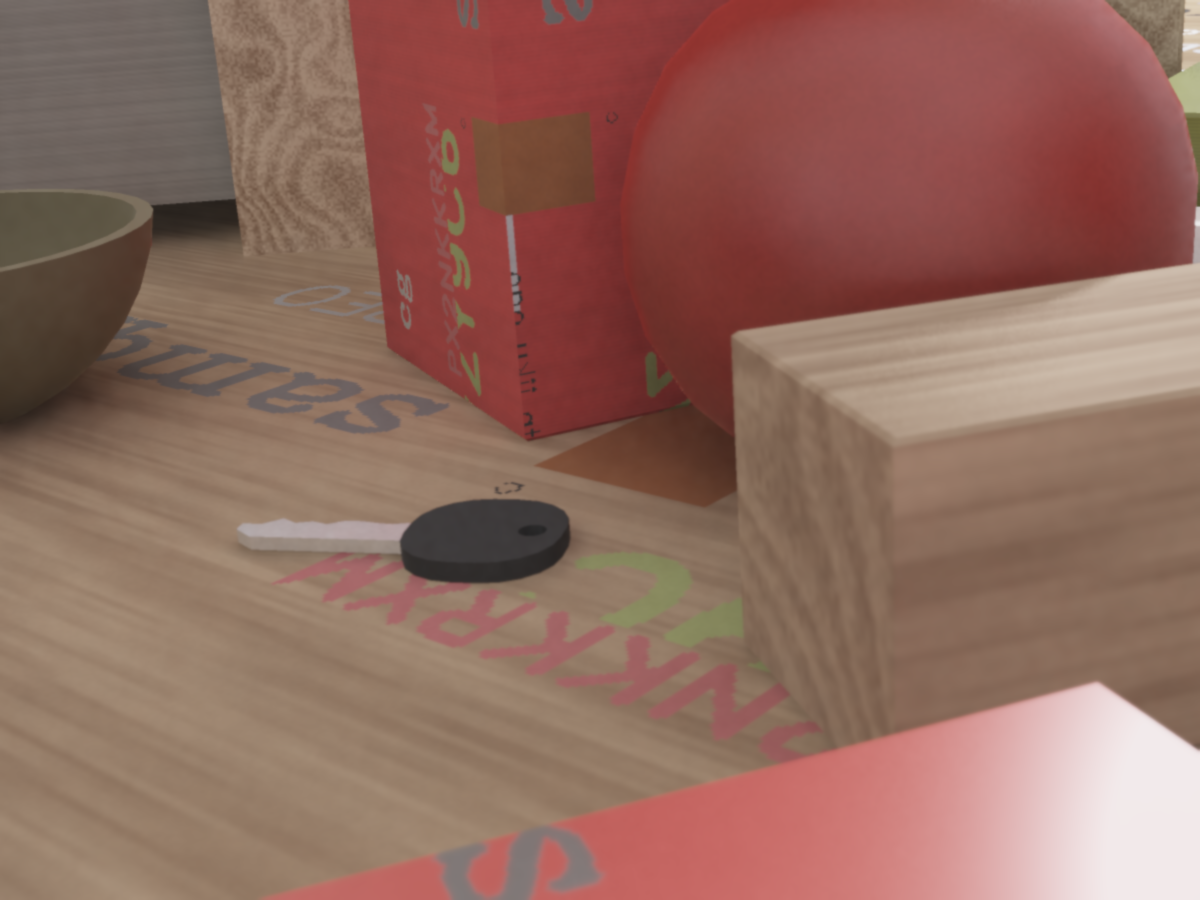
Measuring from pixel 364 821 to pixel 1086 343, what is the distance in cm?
8.8

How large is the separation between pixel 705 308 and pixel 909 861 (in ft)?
0.390

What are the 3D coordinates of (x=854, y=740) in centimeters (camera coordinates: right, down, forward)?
(2.6, 2.9, 17.0)

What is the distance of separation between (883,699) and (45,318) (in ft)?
0.574

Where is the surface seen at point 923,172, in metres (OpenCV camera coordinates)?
(0.039, -0.033, 0.202)

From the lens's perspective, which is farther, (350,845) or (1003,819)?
(350,845)

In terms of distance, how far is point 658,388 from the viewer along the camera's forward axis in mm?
281

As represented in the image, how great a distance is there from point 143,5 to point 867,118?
26.6 cm

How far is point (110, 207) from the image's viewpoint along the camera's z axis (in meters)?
0.327

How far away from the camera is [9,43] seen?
416mm

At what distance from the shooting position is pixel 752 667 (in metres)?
0.194

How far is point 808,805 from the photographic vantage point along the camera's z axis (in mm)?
116

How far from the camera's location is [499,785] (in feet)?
0.568

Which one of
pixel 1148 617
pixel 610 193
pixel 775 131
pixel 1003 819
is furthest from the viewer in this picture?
pixel 610 193

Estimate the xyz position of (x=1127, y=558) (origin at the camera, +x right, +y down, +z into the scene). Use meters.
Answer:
(0.051, 0.010, 0.161)

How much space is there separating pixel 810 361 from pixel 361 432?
0.127 m

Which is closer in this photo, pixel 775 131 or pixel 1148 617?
pixel 1148 617

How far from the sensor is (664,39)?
263 millimetres

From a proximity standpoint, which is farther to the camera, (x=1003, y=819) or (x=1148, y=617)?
(x=1148, y=617)

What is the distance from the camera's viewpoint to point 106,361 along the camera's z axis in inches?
13.22

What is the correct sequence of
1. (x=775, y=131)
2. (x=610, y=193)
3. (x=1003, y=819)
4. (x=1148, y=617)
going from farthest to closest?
(x=610, y=193), (x=775, y=131), (x=1148, y=617), (x=1003, y=819)

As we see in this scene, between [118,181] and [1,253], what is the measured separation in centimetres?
9.4

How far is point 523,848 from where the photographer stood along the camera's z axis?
114mm
